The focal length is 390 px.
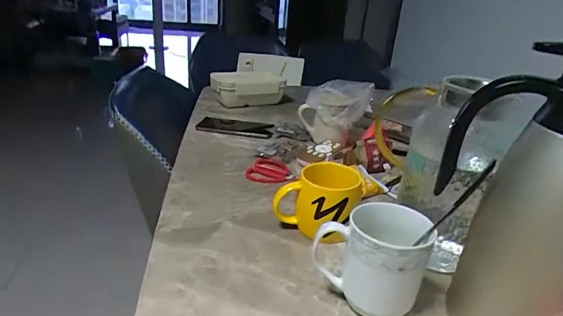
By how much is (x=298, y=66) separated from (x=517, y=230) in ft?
4.160

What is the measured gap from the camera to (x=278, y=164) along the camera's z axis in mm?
700

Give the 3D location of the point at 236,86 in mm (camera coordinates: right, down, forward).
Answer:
(-106, -170, 928)

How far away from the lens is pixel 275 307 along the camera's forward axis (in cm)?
40.9

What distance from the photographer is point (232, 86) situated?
924 mm

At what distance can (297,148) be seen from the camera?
0.753 meters

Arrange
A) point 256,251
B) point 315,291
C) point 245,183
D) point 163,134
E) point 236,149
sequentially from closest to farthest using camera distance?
1. point 315,291
2. point 256,251
3. point 245,183
4. point 236,149
5. point 163,134

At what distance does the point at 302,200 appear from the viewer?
1.711ft

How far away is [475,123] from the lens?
1.392 feet

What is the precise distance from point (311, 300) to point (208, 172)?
31.2cm

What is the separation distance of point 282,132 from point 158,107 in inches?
11.11

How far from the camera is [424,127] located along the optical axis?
481 millimetres

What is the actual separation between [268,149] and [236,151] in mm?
62

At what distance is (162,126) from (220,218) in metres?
0.438

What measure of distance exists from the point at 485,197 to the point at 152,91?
67.2cm

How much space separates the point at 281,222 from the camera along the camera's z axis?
1.740 ft

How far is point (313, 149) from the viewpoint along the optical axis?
2.404 feet

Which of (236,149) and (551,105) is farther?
(236,149)

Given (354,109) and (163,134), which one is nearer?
(354,109)

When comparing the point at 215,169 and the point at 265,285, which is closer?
the point at 265,285

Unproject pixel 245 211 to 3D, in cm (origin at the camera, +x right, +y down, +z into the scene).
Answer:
(-5.3, 7.7, 56.7)

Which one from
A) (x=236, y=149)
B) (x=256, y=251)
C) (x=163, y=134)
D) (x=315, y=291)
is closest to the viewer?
(x=315, y=291)

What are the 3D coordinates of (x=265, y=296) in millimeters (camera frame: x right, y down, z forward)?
(-17, 150, 420)
